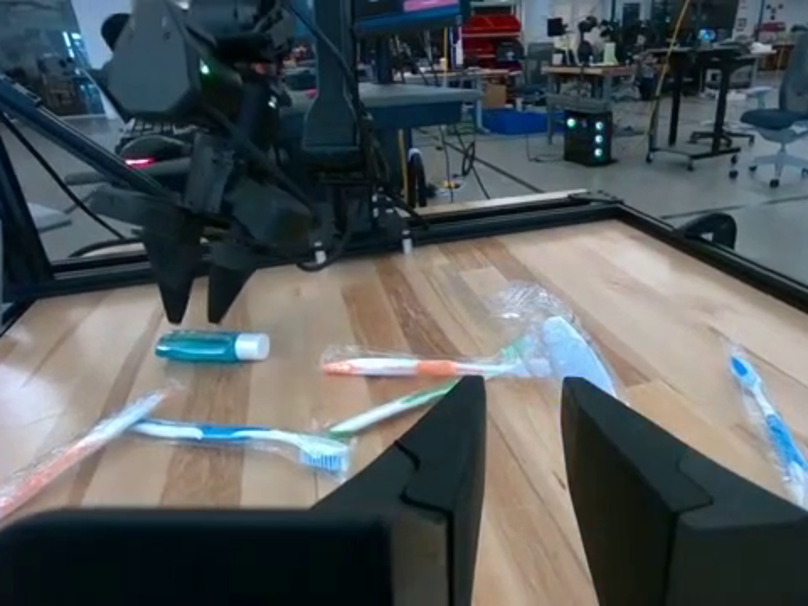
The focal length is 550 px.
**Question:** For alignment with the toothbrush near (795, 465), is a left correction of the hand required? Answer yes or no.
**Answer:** no

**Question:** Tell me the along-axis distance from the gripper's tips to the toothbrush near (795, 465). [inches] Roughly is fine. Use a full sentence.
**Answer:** The fingertips would draw even with the toothbrush near (795, 465) after a forward move of 7 inches.

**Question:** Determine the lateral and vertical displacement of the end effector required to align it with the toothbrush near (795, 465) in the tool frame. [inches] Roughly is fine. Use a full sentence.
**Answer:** Aligning the claw with the toothbrush near (795, 465) in the gripper's frame takes 7 inches to the right and 6 inches down.

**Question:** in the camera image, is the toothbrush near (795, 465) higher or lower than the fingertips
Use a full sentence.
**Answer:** In the camera image, the toothbrush near (795, 465) appears lower than the fingertips.

